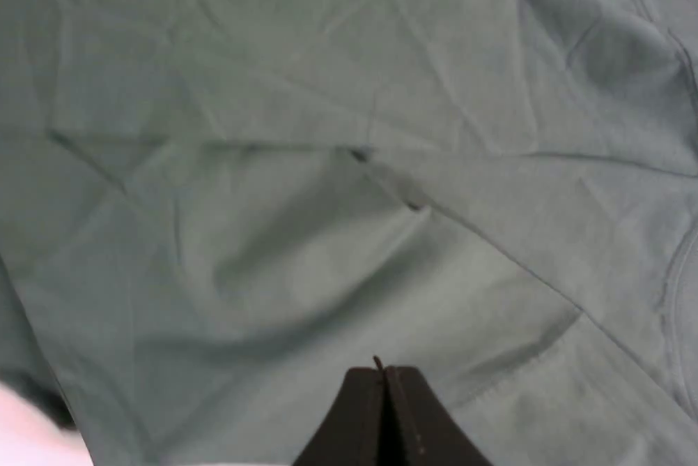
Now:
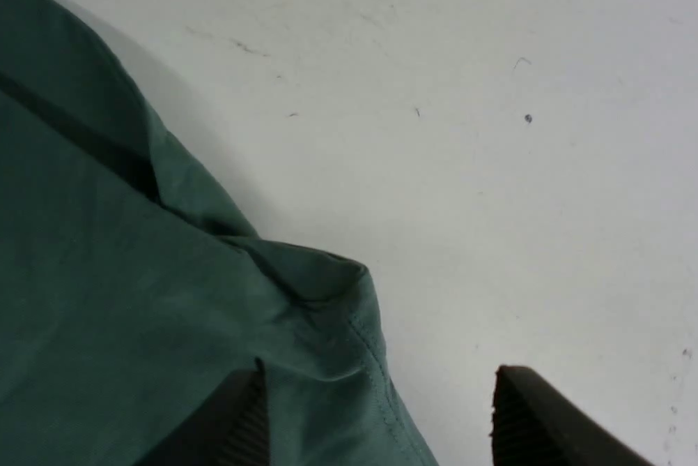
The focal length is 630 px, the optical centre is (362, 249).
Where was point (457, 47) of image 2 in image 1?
out of view
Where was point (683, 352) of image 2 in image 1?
out of view
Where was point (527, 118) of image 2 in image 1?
out of view
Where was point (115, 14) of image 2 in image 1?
out of view
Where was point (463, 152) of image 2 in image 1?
out of view
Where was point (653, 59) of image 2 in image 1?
out of view
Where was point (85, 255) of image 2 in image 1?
out of view
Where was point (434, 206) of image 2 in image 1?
out of view
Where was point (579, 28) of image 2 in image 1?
out of view
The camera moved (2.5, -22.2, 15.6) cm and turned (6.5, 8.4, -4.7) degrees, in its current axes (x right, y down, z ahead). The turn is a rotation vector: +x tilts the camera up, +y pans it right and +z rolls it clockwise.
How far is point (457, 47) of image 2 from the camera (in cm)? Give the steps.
In image 1: out of view, so can't triangulate
Depth by eye ~ 26.4 cm
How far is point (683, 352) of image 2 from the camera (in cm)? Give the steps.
In image 1: out of view, so can't triangulate
Depth by eye ~ 23.6 cm
